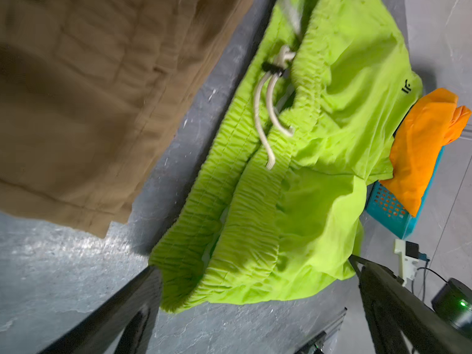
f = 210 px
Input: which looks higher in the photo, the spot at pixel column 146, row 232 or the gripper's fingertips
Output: The spot at pixel column 146, row 232
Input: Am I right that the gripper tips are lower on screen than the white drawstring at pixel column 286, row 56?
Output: Yes
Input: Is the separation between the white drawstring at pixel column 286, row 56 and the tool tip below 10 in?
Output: Yes
